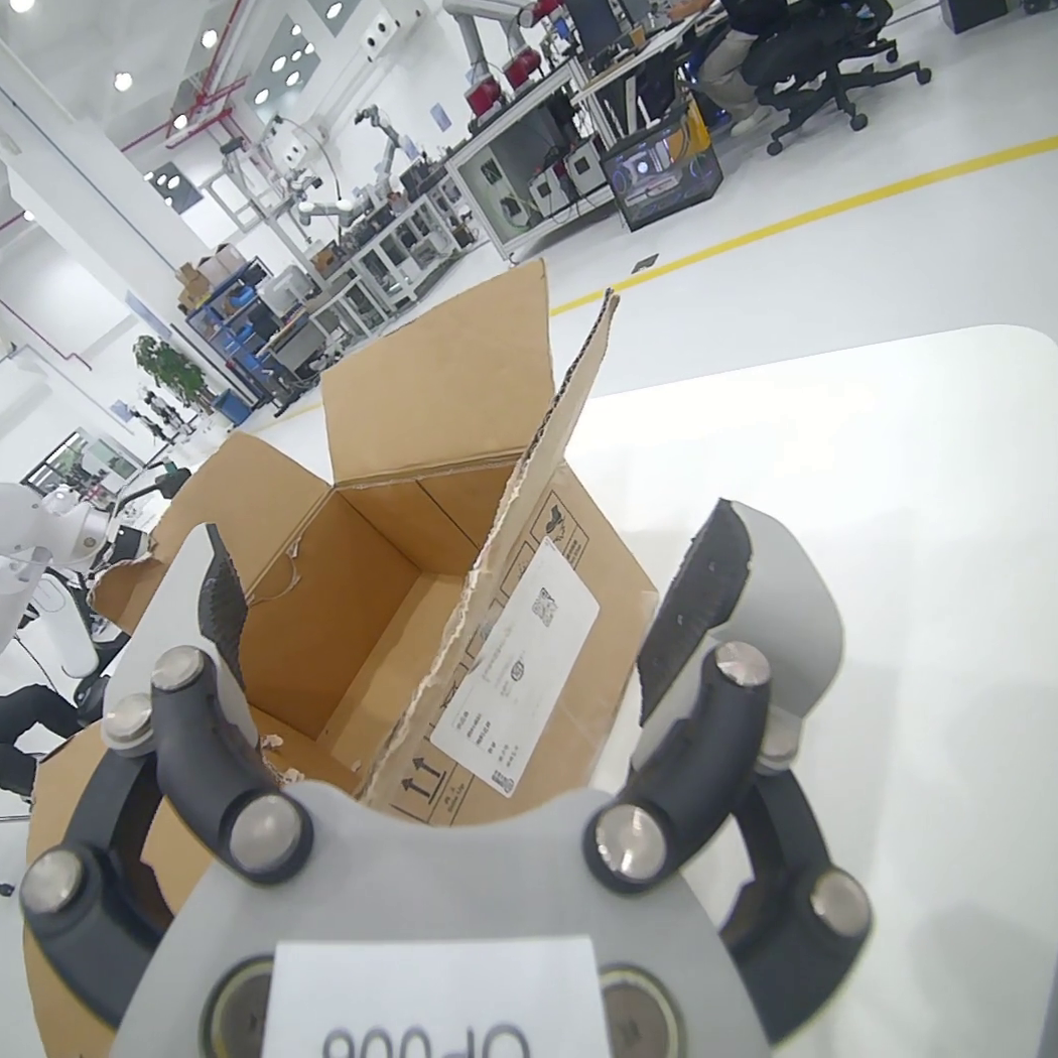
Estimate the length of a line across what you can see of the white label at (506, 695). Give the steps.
Actual size ≈ 12.6 cm
Edges: (470, 769), (571, 566)
Size in the image = sqrt((571 - 470)^2 + (769 - 566)^2) = 227 px
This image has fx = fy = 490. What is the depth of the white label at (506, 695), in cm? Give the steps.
Distance = focal length * actual size / size in the image = 490 * 12.6 / 227 = 27.2 cm
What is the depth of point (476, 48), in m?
3.131
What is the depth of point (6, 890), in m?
1.939
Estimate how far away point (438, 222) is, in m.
4.818
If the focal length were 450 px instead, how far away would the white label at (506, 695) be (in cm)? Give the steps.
Distance = focal length * actual size / size in the image = 450 * 12.6 / 227 = 25.0 cm
